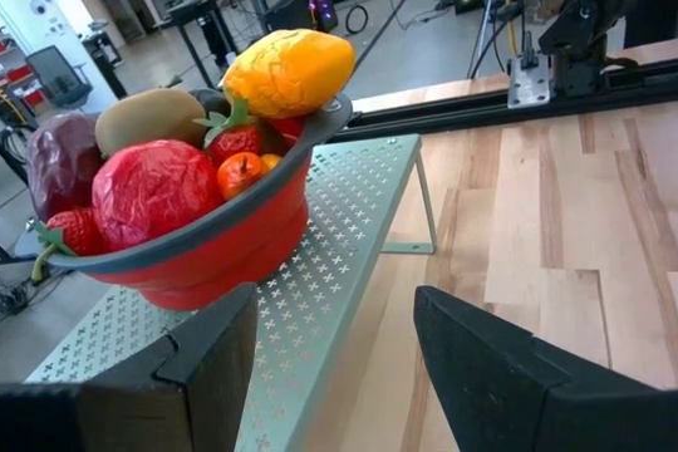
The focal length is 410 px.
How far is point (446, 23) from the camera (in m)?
3.588
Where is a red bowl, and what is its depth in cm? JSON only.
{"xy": [224, 251], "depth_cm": 22.7}
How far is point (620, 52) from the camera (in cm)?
58.9
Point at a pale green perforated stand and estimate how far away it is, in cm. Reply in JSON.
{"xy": [327, 263], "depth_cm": 26.6}
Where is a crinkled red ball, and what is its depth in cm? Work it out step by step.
Location: (151, 195)
Edge pixels: (92, 211), (214, 165)
Apparent span = √((214 - 92)² + (211 - 165)²) = 130 px
Real span ≈ 7.1 cm
Distance = focal length · real span / apparent span = 410 · 7.1 / 130 = 22.4 cm
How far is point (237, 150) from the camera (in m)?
0.232
